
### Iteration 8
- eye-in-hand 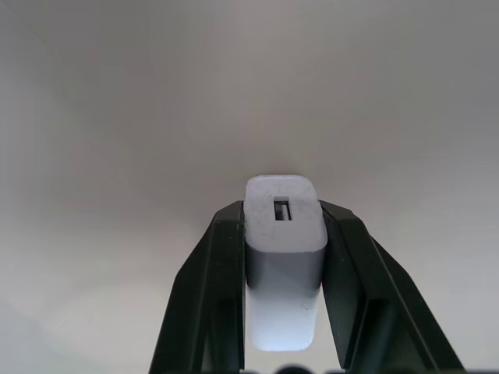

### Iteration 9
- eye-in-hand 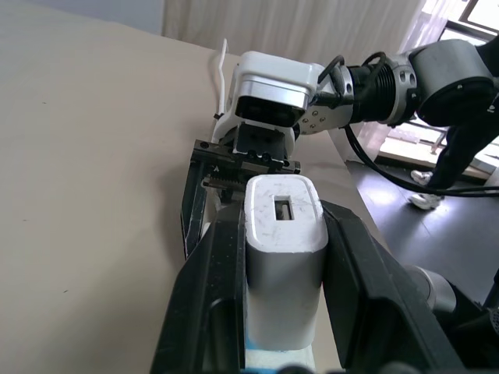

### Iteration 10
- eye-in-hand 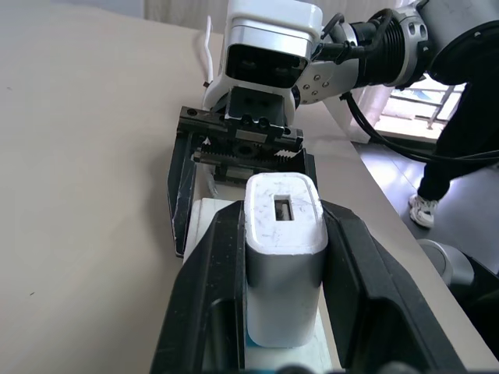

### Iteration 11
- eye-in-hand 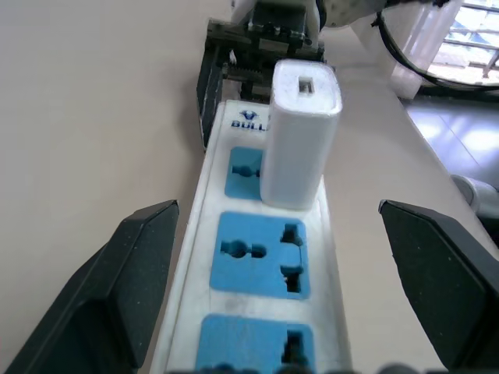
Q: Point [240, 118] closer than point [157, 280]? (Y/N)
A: N.
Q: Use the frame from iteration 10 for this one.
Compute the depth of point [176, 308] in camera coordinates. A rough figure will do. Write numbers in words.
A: Sixty millimetres.
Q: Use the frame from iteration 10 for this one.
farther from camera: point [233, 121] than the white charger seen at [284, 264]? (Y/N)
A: Y.
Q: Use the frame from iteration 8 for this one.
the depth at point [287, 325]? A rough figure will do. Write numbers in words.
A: Ninety-three millimetres.
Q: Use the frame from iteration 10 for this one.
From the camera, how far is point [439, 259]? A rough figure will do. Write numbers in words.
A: Three hundred seventy-three millimetres.
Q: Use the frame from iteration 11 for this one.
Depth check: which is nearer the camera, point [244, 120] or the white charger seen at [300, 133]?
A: The white charger seen at [300, 133].
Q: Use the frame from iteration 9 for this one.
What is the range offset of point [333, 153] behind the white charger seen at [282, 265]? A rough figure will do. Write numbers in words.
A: Two hundred ninety-seven millimetres.
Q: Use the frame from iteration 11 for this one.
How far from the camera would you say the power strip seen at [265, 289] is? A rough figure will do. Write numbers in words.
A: One hundred one millimetres.
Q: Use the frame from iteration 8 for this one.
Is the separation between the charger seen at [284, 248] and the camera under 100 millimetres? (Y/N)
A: Y.
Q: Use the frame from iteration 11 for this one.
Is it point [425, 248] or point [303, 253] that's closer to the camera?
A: Point [425, 248].
